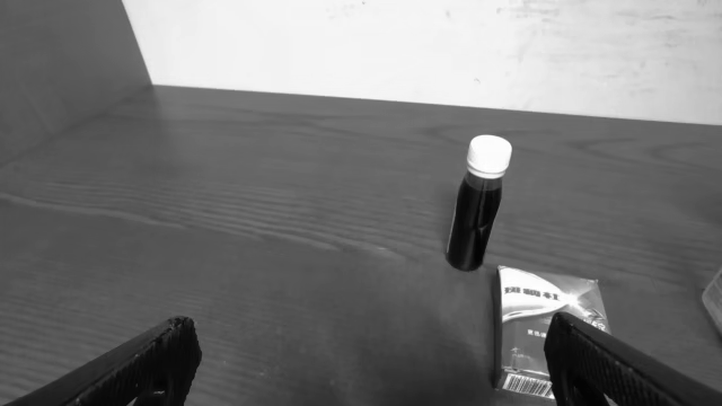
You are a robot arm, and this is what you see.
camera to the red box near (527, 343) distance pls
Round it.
23 centimeters
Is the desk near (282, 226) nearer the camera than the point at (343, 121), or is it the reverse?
the desk near (282, 226)
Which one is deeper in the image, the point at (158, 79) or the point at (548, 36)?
the point at (158, 79)
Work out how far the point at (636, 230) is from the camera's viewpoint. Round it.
35 centimeters
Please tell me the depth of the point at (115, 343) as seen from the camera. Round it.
26 centimeters
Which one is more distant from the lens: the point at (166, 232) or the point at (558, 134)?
the point at (558, 134)
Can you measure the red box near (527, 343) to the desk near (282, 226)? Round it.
24 centimeters
